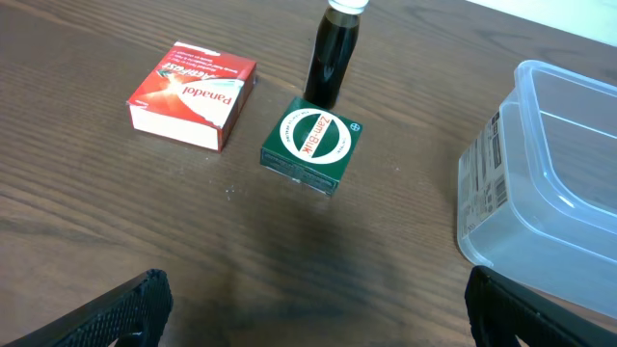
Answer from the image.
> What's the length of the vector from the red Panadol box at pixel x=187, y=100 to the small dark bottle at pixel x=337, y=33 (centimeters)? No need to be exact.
I'd say 12 cm.
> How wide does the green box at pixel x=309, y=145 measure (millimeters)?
Approximately 61 mm.
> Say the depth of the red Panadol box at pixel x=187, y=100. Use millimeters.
Around 234 mm.
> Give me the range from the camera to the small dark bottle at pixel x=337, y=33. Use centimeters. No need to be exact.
The camera is 24 cm from the small dark bottle at pixel x=337, y=33.
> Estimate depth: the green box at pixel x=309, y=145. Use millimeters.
Roughly 236 mm from the viewpoint.
